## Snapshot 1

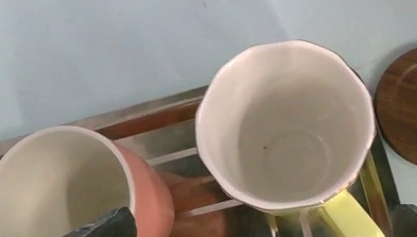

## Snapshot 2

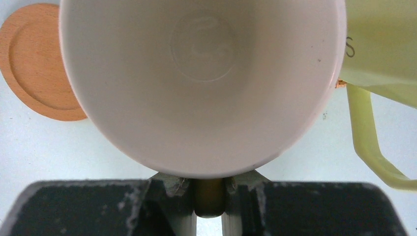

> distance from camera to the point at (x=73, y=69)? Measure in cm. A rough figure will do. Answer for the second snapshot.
7 cm
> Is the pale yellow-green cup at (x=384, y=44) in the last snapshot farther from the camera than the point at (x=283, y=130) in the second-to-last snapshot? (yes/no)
No
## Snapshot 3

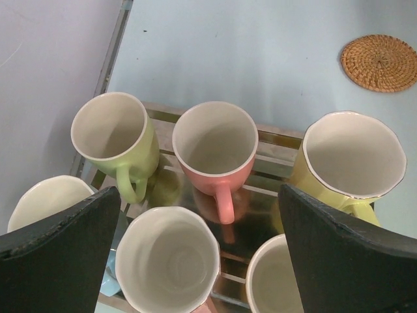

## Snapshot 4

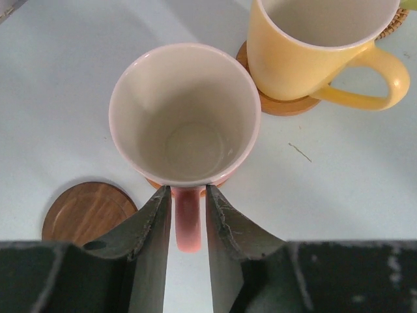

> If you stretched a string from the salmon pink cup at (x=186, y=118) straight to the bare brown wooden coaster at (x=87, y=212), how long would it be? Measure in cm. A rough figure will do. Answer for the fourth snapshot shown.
12 cm
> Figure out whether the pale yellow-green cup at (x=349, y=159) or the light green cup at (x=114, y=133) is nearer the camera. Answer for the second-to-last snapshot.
The pale yellow-green cup
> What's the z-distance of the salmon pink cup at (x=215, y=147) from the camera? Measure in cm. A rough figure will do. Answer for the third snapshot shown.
34 cm
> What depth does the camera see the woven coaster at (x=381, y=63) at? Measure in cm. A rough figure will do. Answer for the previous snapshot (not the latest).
41 cm
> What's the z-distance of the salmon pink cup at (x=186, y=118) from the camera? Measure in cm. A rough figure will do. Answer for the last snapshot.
23 cm
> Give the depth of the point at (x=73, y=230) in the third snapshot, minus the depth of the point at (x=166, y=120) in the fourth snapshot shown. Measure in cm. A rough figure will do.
-12 cm
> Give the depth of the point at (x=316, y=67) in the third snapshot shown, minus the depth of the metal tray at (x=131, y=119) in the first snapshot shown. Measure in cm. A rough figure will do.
7 cm
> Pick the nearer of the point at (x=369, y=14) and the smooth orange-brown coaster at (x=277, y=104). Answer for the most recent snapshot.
The point at (x=369, y=14)
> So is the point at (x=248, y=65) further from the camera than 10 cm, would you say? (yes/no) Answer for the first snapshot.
Yes
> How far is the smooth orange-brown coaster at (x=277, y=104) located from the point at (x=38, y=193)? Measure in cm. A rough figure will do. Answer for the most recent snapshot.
23 cm
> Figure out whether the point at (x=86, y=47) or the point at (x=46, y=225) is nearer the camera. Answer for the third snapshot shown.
The point at (x=46, y=225)
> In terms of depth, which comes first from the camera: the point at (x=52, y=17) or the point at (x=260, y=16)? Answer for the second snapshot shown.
The point at (x=260, y=16)
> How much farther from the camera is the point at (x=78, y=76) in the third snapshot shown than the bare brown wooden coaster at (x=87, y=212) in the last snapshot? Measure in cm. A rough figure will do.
20 cm
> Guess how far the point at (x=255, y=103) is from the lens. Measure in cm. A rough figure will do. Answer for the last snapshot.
15 cm
